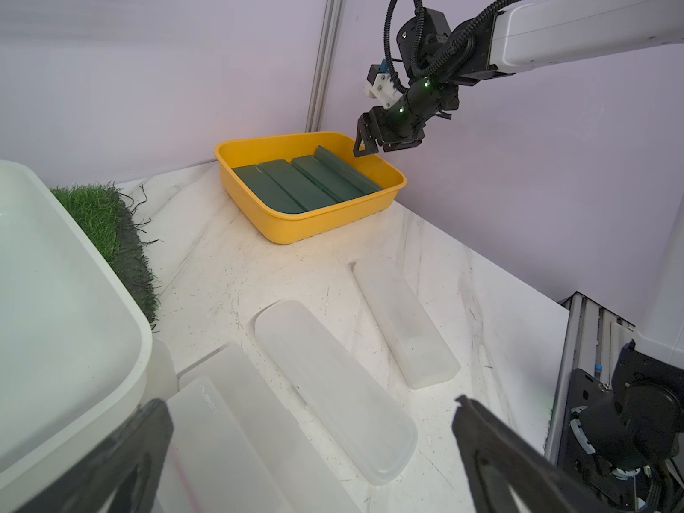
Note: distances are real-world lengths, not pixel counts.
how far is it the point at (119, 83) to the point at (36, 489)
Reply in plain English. The 3D distance between the point at (119, 83) and the point at (36, 489) comes to 501 mm.
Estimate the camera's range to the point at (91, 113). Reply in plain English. The z-distance from the camera to the point at (91, 113) is 418 mm.
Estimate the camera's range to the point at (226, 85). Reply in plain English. The point at (226, 85) sits 570 mm from the camera.
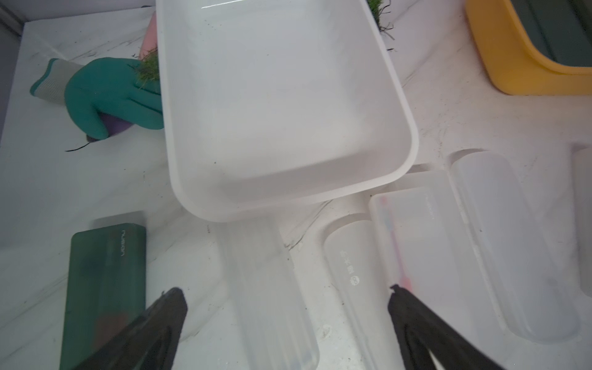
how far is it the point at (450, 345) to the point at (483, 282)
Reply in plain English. The 3D distance between the point at (450, 345) and the point at (483, 282) comes to 282 mm.
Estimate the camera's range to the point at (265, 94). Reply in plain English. The z-distance from the camera to the point at (265, 94) is 301 mm.
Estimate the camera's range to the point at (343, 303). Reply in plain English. The point at (343, 303) sits 246 mm from the camera.
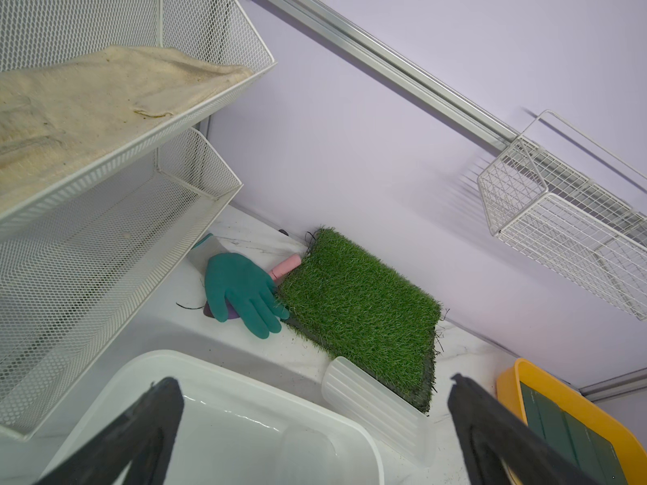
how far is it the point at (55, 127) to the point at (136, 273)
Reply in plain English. The 3D distance between the point at (55, 127) and the point at (136, 273) comes to 170 mm.
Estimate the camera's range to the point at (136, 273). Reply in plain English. The z-distance from the camera to the point at (136, 273) is 312 mm.
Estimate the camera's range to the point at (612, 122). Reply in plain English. The point at (612, 122) sits 405 mm from the camera.
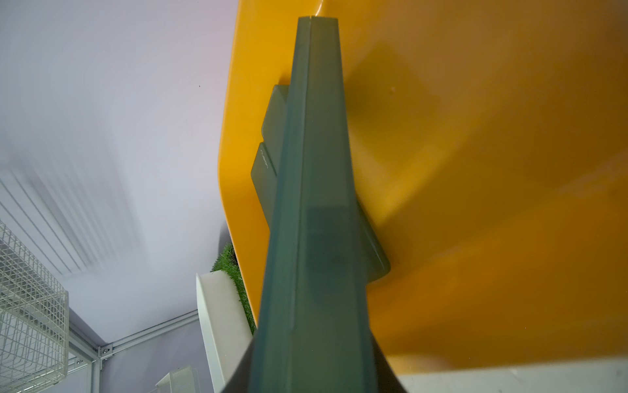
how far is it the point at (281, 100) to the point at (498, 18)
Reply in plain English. The 3D distance between the point at (281, 100) and the point at (498, 18) comes to 159 mm.
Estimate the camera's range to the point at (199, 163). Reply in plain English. The z-distance from the camera to the point at (199, 163) is 398 mm.
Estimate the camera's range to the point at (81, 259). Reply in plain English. The point at (81, 259) sits 431 mm from the camera.
